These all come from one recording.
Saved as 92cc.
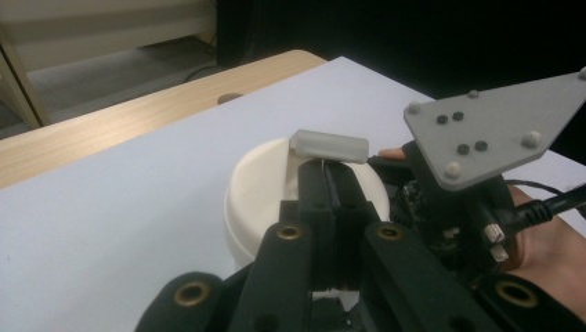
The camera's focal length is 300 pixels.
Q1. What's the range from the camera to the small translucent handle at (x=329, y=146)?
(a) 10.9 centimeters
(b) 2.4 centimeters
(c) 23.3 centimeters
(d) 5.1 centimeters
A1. (a)

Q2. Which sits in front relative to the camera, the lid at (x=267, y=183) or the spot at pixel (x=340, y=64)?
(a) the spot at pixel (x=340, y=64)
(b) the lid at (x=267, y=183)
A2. (b)

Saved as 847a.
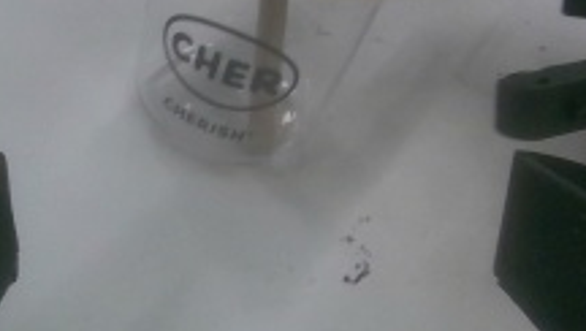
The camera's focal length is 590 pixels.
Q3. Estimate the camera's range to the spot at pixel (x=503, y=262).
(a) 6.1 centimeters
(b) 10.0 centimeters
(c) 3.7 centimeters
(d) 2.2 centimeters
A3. (b)

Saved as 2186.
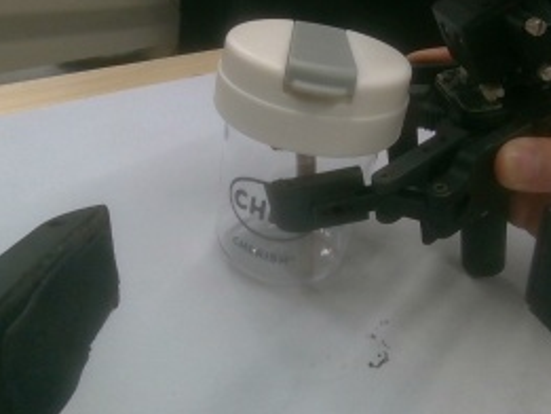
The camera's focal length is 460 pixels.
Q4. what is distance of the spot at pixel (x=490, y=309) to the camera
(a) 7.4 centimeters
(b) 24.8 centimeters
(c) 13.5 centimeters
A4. (b)

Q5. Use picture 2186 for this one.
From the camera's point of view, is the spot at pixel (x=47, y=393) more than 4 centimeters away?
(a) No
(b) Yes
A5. (b)

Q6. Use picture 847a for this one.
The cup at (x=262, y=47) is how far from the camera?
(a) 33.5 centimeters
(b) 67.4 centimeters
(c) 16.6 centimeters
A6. (c)

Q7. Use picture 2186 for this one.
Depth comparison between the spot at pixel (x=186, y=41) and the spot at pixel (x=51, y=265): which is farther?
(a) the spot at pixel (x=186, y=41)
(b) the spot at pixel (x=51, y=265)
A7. (a)

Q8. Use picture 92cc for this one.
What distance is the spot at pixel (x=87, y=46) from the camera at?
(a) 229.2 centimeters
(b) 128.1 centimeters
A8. (b)

